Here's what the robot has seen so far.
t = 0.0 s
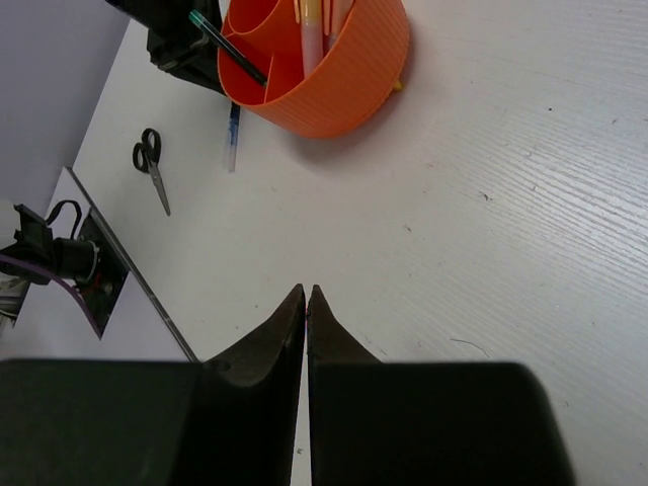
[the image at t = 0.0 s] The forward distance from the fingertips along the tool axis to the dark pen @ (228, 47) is 26.3 cm.
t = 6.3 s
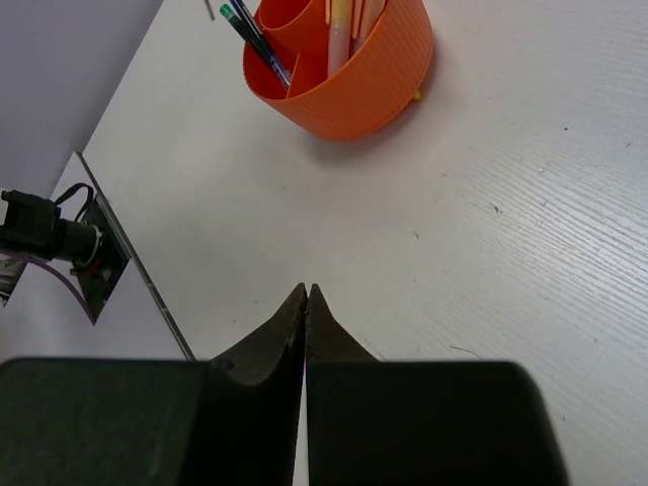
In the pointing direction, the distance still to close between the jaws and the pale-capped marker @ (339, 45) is 20.9 cm.
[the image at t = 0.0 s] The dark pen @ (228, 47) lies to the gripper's left.
